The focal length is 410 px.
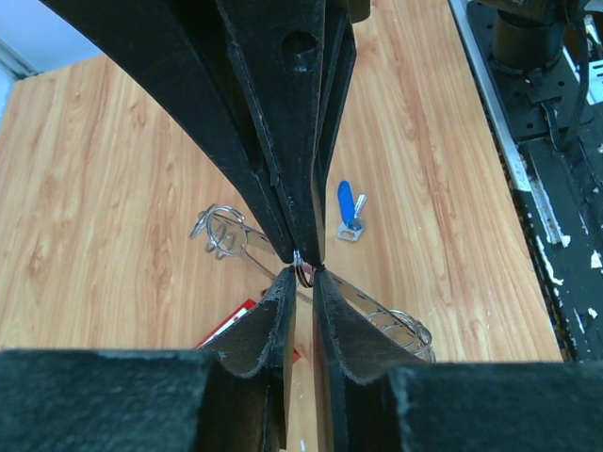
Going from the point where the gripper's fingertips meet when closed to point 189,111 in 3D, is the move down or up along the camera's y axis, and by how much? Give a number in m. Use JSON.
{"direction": "up", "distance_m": 0.046}

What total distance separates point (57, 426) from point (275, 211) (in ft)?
0.312

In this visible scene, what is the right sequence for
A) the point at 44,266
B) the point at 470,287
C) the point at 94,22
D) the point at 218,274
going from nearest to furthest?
the point at 94,22, the point at 470,287, the point at 218,274, the point at 44,266

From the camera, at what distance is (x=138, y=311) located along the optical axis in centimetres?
44.0

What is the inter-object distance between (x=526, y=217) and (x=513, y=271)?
5.4 centimetres

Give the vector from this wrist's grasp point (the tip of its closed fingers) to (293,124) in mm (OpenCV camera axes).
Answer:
(-3, -43, -51)

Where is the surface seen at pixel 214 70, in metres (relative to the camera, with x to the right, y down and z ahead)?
(-0.019, -0.034, 0.090)

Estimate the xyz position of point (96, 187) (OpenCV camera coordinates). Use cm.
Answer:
(-27.0, -5.0, 53.9)

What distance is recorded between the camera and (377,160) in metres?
0.427

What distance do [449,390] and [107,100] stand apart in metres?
0.684

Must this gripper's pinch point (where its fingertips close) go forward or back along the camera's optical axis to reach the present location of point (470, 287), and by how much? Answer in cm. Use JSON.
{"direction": "forward", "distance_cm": 19.7}

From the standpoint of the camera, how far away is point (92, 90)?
634 millimetres

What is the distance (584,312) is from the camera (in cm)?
31.3

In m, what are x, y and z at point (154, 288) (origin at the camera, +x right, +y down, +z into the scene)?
(-0.160, 0.068, 0.445)

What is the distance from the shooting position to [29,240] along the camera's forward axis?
1.761ft

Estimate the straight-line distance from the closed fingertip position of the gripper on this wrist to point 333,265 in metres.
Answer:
0.247

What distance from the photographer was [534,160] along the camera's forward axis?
1.235ft

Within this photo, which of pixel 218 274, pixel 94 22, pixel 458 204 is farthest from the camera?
pixel 218 274

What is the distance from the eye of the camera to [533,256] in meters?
0.351

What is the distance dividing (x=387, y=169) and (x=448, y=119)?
8.4cm

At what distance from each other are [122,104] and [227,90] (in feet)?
1.892

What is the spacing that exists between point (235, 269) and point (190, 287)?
0.052 metres

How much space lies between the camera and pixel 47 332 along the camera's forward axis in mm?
464

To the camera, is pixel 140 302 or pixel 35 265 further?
pixel 35 265

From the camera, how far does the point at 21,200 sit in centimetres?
57.7

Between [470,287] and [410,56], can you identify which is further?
[410,56]
